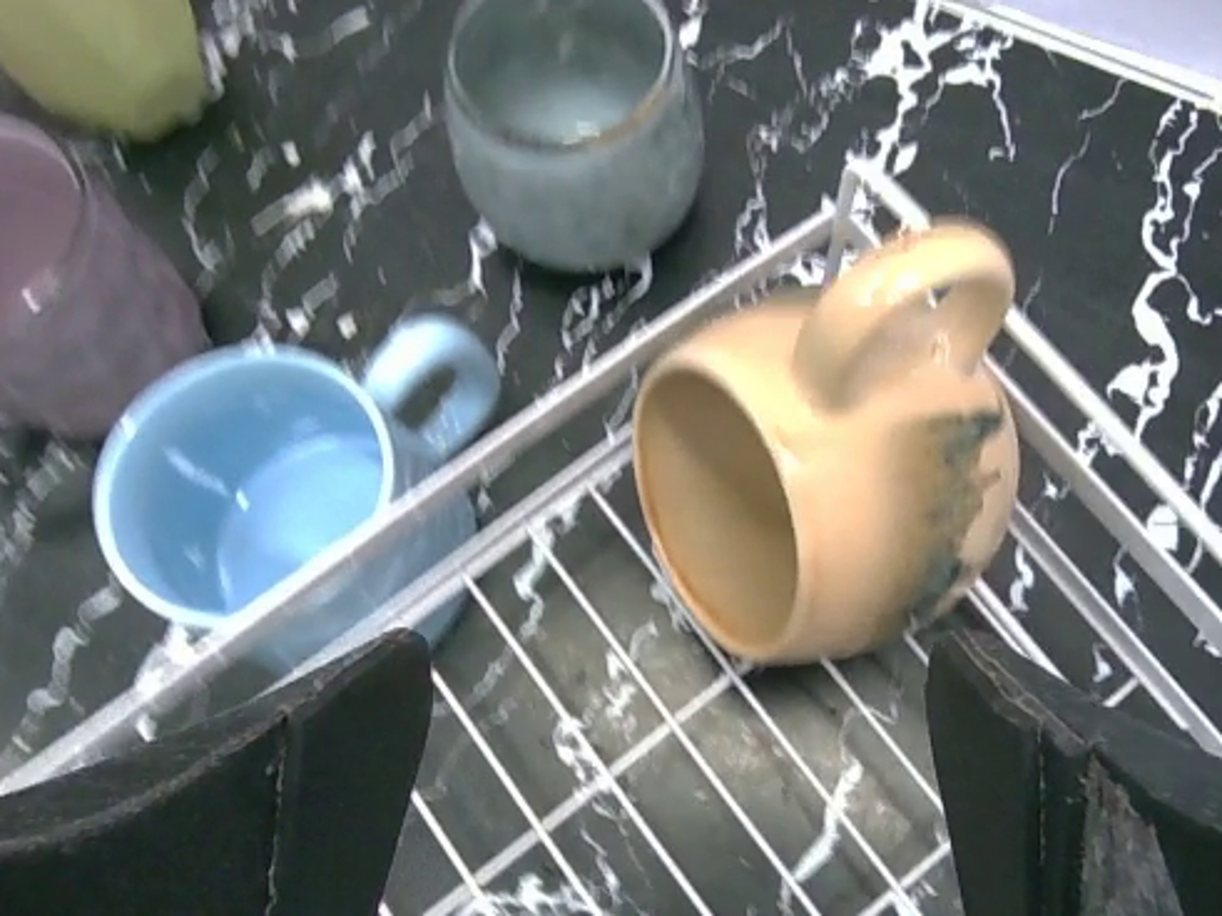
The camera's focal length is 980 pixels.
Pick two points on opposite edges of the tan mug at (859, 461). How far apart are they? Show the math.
Physical span ≈ 9.6 cm
Opposite edges: (784, 298), (932, 618)
Span in pixels = √((932 - 784)² + (618 - 298)²) = 353 px
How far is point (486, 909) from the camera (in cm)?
34.4
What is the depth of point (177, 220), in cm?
41.8
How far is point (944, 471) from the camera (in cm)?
24.2
